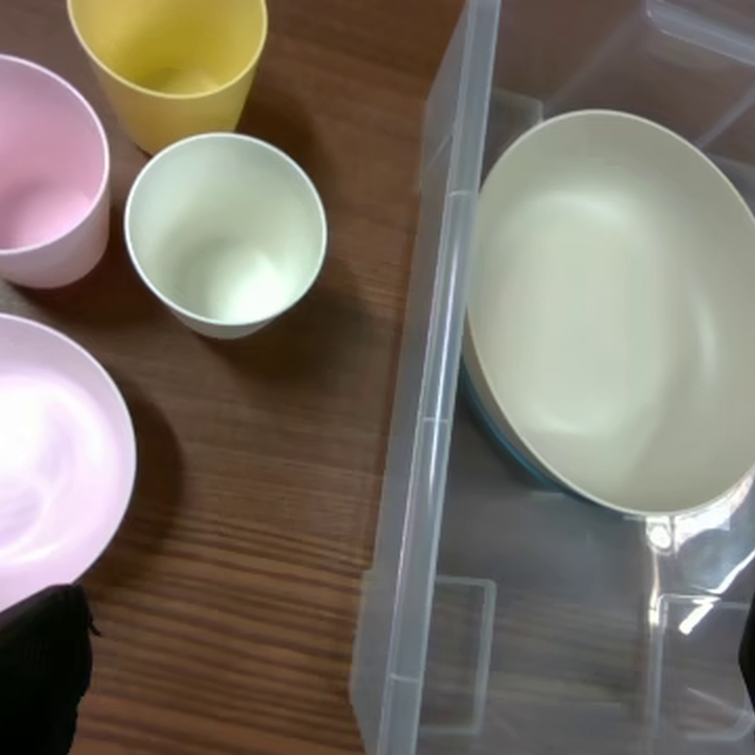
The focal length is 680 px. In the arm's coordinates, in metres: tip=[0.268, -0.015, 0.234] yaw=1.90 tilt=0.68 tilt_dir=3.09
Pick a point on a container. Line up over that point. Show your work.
Container: at (552, 611)
Going straight down, the gripper lands at: (273, 529)
Gap right in the picture ≈ 0.149 m
Gap up in the picture ≈ -0.043 m
Picture right, in the arm's axes = (cos(yaw), sin(yaw)) = (cos(1.90), sin(1.90)) = (-0.323, 0.946)
Picture up, in the arm's axes = (-sin(yaw), cos(yaw)) = (-0.946, -0.323)
Move = gap right × picture right + gap up × picture up = 0.149 × (-0.323, 0.946) + (-0.043) × (-0.946, -0.323) = (-0.007, 0.155) m
Target = tip + move = (0.268, -0.015) + (-0.007, 0.155) = (0.261, 0.140) m
Length of the move = √((-0.007)² + 0.155²) = 0.155 m
Lined up before the move (within 0.02 m)? 0.155 ≥ 0.02, so no
